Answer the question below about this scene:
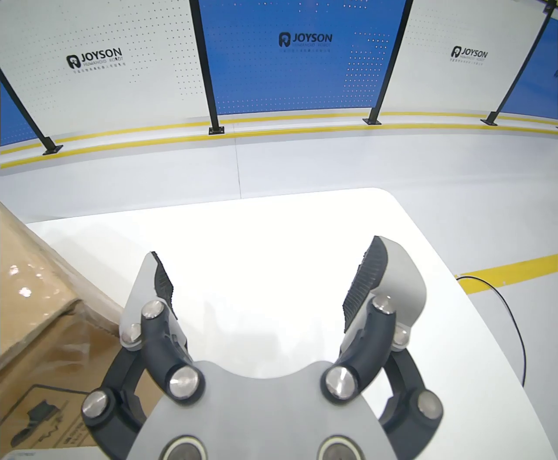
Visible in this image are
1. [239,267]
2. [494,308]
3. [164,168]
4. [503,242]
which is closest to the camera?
[239,267]

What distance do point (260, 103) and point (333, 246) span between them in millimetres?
1856

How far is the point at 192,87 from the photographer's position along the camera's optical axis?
157.0cm

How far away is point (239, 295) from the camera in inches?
9.67

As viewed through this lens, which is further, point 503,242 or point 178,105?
point 178,105

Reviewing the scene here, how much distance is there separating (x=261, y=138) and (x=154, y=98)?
89.0 centimetres

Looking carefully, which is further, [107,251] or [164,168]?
[164,168]

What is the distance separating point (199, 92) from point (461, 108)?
253.0 cm

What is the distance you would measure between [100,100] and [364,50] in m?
2.070

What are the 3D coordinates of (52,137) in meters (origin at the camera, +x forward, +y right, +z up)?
(1.662, -1.893, 0.848)

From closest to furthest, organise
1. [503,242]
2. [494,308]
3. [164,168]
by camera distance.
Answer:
[494,308], [503,242], [164,168]

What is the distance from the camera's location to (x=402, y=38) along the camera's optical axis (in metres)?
1.469

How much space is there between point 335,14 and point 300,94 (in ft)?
1.881

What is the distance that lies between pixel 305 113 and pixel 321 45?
20.94 inches

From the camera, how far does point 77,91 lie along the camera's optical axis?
1.431 metres

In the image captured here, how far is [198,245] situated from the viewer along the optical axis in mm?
287

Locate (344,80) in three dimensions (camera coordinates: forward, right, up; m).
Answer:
(1.678, 0.586, 1.291)

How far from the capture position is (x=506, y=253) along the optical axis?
1.027m

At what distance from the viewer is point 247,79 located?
1.590 meters

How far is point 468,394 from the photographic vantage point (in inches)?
7.25

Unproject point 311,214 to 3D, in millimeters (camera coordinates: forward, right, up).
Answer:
(323, 56, 30)

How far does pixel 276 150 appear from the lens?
160.3 cm
